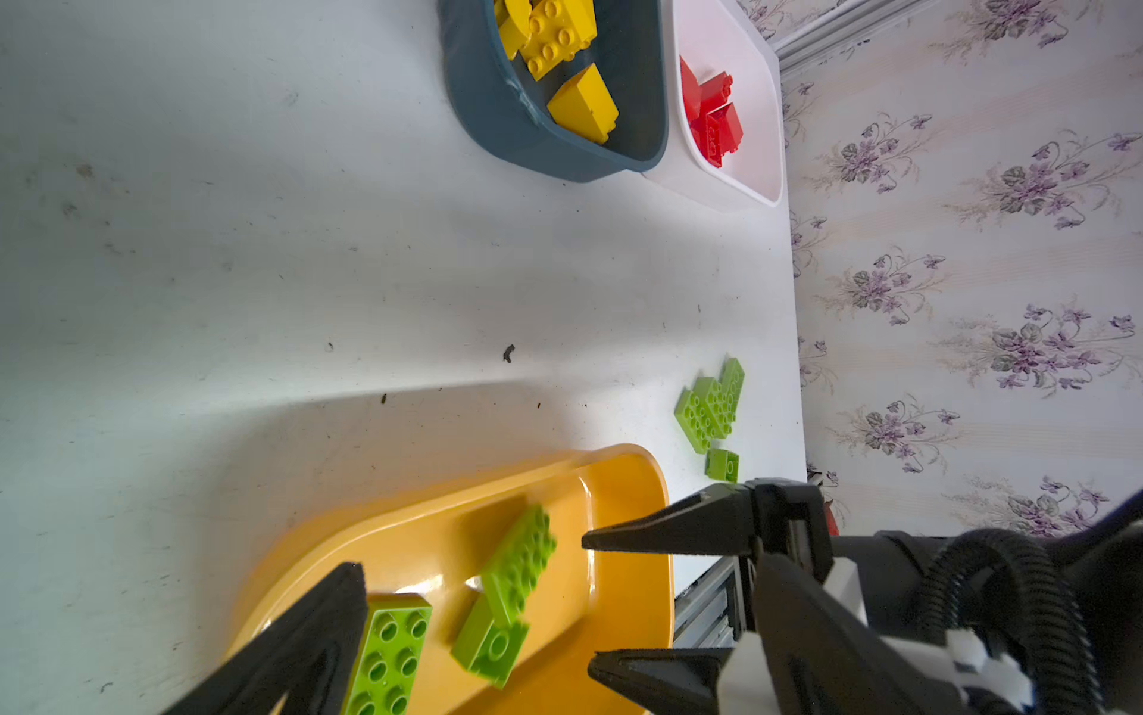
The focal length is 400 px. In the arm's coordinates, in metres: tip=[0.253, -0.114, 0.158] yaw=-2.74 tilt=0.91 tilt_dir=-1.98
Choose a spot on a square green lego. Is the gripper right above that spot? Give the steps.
Square green lego: pixel (486, 649)
Where the gripper would land: (417, 508)
Gap right in the picture ≈ 0.063 m
Gap up in the picture ≈ -0.091 m
Picture right, in the arm's axes = (cos(yaw), sin(yaw)) = (cos(-2.74), sin(-2.74)) = (-0.920, -0.391)
Picture up, in the arm's axes = (-sin(yaw), cos(yaw)) = (0.391, -0.920)
Move = gap right * picture right + gap up * picture up = 0.063 * (-0.920, -0.391) + (-0.091) * (0.391, -0.920) = (-0.094, 0.059) m
Target = tip + move = (0.253, -0.114) + (-0.094, 0.059) = (0.159, -0.055) m
Distance to move = sqrt((-0.094)^2 + 0.059^2) = 0.111 m
Lined up (within 0.02 m)? 0.111 >= 0.02, so no
